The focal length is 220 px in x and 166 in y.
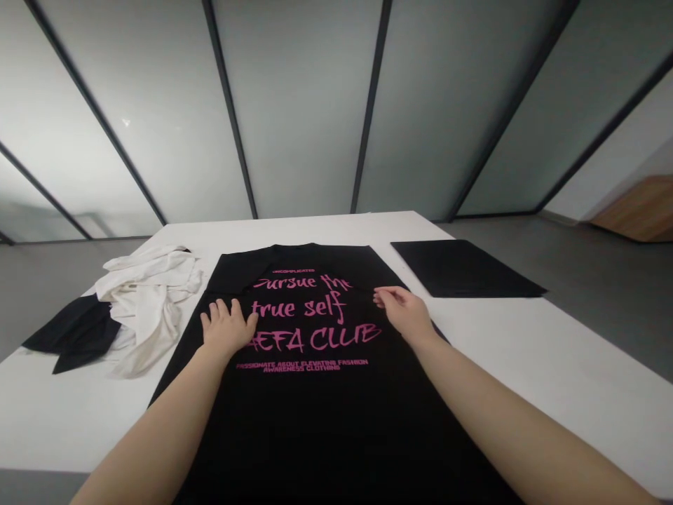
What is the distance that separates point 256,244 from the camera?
30.63 inches

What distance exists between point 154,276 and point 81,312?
0.670ft

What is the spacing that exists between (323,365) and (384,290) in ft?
0.773

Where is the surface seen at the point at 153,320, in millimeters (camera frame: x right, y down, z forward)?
(-418, 211, 412)

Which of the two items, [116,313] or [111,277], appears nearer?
[116,313]

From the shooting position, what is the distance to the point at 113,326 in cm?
40.0

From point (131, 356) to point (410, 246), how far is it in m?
0.870

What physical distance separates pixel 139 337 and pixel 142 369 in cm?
8.7

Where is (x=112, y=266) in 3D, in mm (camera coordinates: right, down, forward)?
(-711, 60, 540)

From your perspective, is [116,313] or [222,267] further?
[222,267]

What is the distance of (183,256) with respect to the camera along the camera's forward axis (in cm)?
64.9

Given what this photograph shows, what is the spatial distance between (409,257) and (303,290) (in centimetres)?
38.5

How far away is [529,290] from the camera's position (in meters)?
0.691

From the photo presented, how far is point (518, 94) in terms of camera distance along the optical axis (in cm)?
193.4

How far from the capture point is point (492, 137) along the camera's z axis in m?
2.224

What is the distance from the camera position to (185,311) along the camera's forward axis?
0.478 meters

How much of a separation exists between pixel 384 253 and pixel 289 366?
536mm

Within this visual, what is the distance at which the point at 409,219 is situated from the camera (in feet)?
3.587

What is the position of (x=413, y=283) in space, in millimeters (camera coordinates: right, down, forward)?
(195, 110, 663)

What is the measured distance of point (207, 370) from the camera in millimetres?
322
